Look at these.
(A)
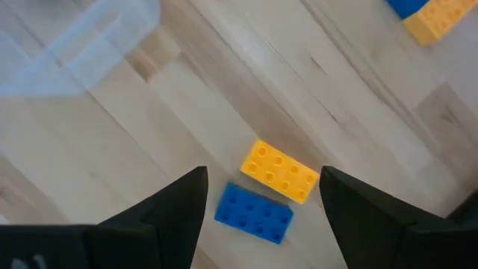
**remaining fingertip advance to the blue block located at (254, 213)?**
7.8cm

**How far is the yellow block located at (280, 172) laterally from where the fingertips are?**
right by 2.4cm

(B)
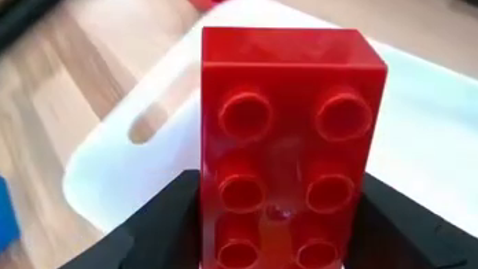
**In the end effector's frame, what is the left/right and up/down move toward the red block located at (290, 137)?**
right by 0.2cm and up by 2.3cm

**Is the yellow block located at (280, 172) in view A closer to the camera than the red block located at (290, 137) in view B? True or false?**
false

